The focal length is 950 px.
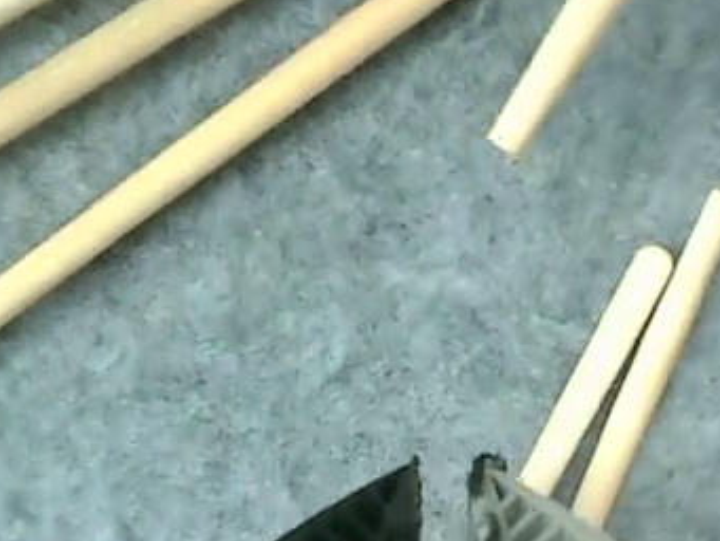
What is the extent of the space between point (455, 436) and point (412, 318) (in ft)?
0.071

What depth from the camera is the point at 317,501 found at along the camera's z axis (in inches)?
6.16

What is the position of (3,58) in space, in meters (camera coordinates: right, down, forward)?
(-0.047, -0.028, 0.135)

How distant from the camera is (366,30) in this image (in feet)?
0.402

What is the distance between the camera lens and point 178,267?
144mm

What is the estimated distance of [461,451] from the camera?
0.149 metres

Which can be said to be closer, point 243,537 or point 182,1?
point 182,1

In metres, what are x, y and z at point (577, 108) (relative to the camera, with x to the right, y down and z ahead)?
(0.029, -0.022, 0.126)

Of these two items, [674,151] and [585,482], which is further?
[585,482]

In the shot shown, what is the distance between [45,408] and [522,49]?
0.093 meters

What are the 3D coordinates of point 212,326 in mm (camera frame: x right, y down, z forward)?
(-22, 9, 147)

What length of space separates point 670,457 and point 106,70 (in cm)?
9.9

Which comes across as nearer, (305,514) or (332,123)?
(332,123)

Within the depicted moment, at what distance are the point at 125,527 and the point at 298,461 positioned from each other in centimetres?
3.3

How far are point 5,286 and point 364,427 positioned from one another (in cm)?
5.6

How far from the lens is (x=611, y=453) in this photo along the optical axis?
0.145 meters

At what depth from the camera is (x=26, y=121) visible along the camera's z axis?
0.135 meters

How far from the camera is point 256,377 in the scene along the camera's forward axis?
0.489 ft

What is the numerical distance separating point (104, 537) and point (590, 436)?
84 millimetres

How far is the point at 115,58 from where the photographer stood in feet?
0.424

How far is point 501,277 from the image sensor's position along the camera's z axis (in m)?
0.137
